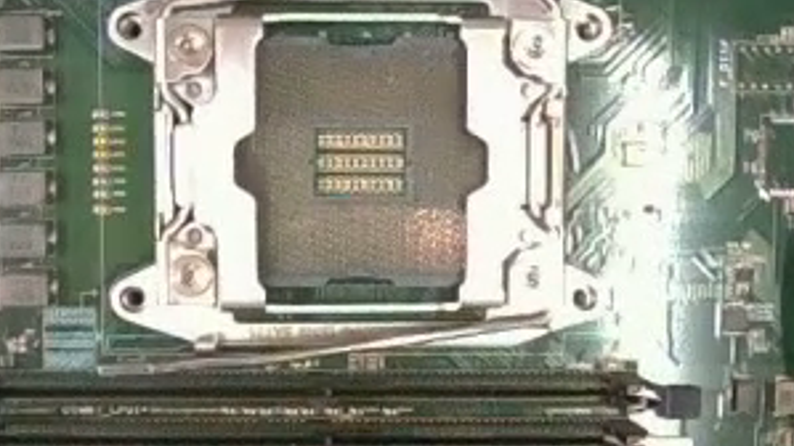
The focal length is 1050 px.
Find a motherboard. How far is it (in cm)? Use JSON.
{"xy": [144, 163], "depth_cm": 21.6}
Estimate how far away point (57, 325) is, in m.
0.218
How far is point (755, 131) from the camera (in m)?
0.218
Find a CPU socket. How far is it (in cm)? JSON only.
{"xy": [365, 155], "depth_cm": 21.4}
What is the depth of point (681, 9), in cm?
21.6
